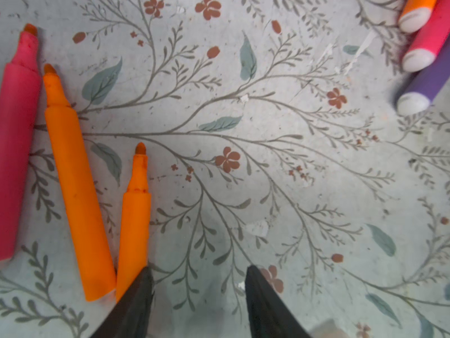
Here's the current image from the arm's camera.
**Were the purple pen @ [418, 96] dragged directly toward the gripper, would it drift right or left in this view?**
Left

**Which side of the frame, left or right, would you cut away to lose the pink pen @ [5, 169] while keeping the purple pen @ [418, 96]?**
Left

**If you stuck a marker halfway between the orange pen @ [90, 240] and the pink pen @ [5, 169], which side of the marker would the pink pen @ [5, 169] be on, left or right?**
Left

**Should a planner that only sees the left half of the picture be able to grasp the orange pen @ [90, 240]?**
Yes

